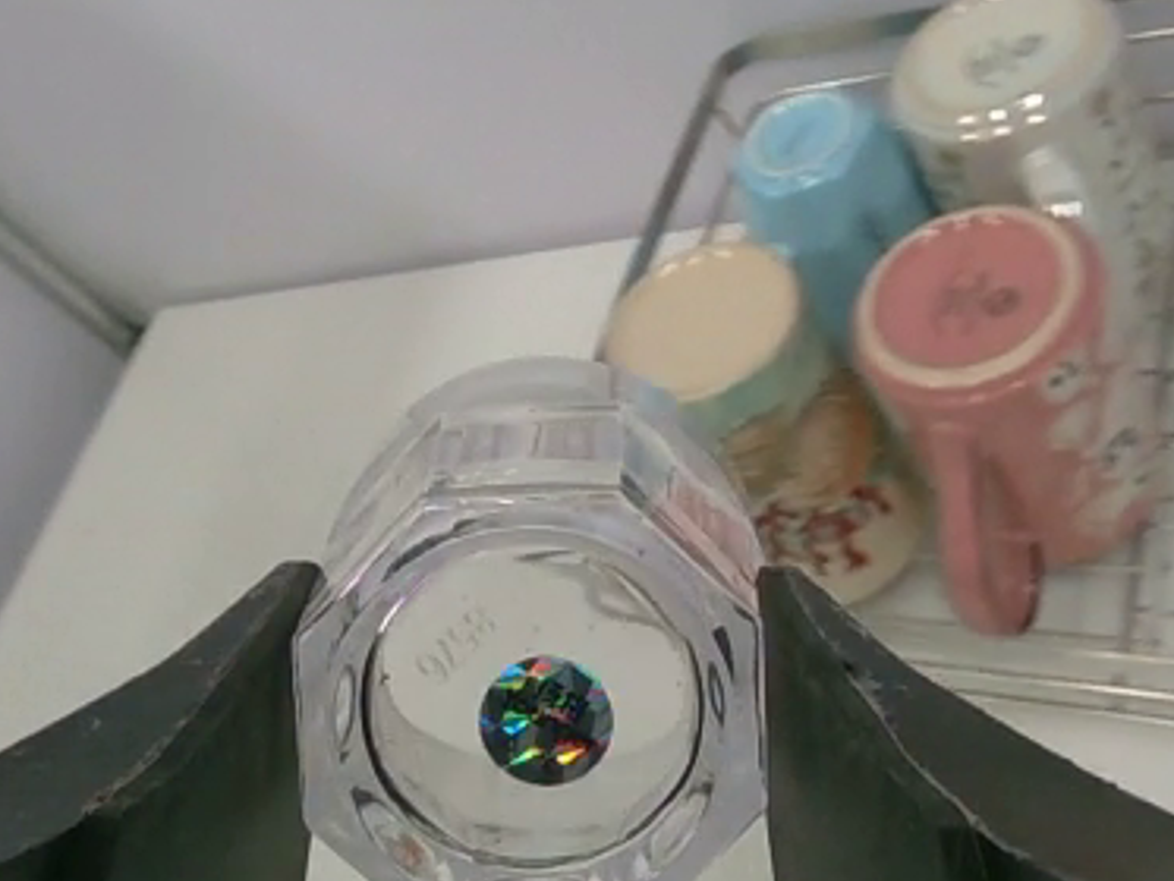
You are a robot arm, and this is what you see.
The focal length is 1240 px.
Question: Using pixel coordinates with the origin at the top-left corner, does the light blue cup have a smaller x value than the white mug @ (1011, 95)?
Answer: Yes.

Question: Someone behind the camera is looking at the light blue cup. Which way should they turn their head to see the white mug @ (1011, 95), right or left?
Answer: Right.

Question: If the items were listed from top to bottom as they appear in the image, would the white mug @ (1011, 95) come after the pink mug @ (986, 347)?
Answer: No.

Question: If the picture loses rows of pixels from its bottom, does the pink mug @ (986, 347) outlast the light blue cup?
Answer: No.

